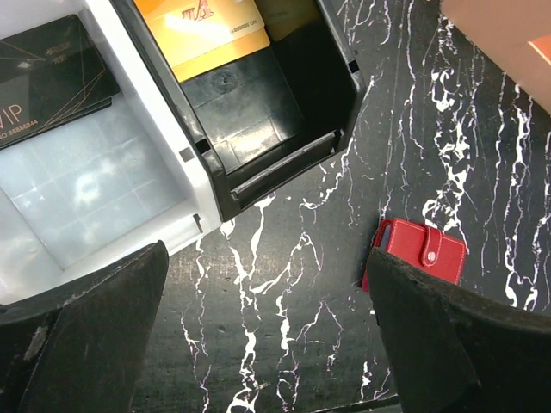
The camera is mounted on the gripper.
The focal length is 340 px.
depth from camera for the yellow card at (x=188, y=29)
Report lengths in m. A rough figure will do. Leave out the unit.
0.24
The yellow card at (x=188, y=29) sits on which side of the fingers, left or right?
left
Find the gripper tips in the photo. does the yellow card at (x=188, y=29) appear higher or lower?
higher
